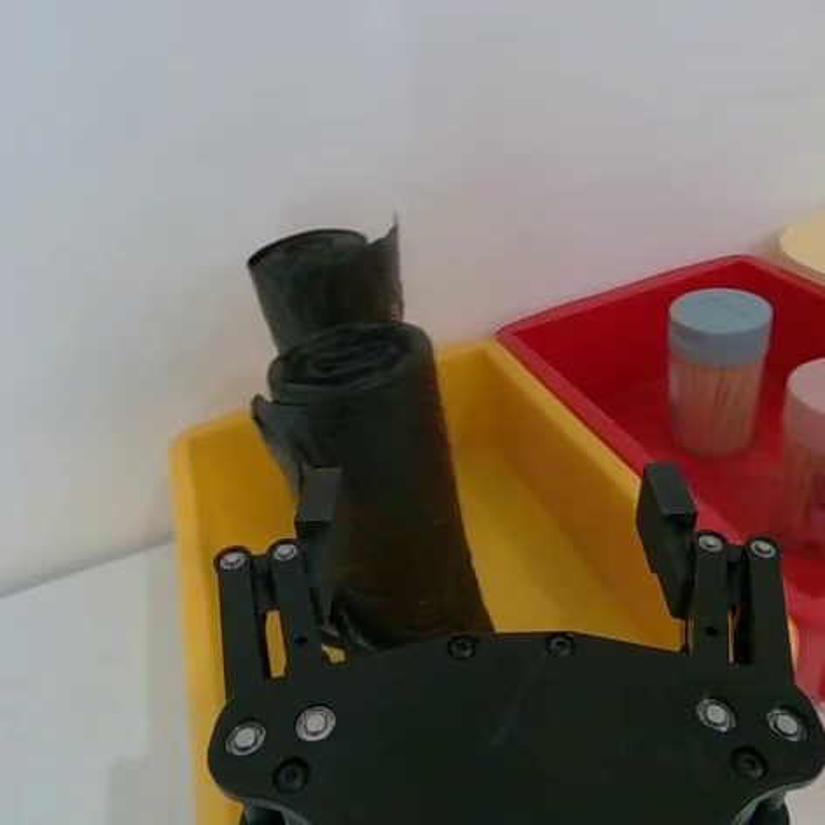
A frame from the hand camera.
[request] What's the actual width across the blue lid seen at x=717, y=324?
[reply] about 4.8 cm
